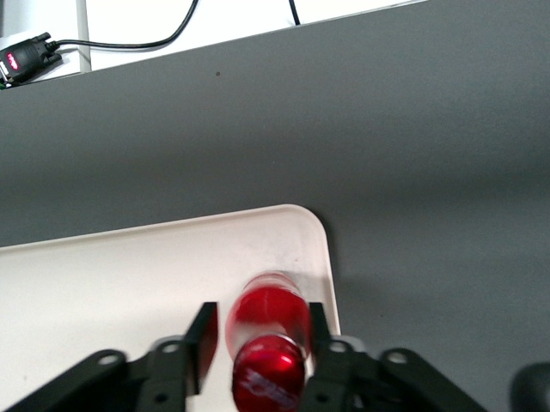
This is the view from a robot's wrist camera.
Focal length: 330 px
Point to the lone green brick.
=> not visible
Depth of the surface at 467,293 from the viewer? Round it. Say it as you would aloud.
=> twenty-eight centimetres
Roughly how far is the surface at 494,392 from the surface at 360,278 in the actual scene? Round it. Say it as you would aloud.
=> fourteen centimetres
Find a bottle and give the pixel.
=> 267,321
